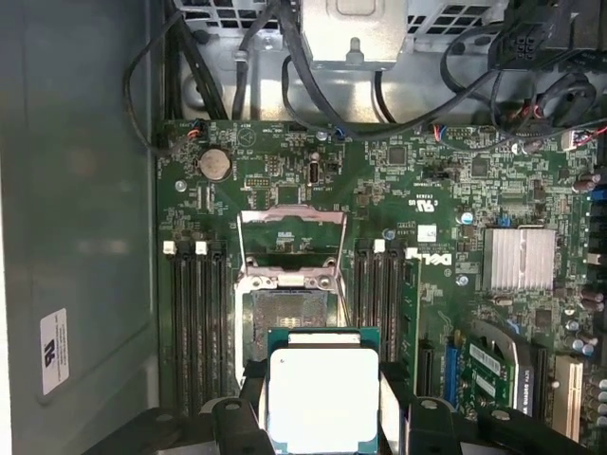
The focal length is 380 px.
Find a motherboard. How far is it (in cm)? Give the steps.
Pixel: (456, 248)
Opposite edges: (158, 277), (598, 288)
Apparent size = sqrt((598 - 158)**2 + (288 - 277)**2) = 440 px
Physical size ~ 31.4 cm
Distance from the camera = focal length * physical size / apparent size = 380 * 31.4 / 440 = 27.1 cm
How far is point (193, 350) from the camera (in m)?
0.260
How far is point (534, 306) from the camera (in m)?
0.269
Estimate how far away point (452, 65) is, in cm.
27.1
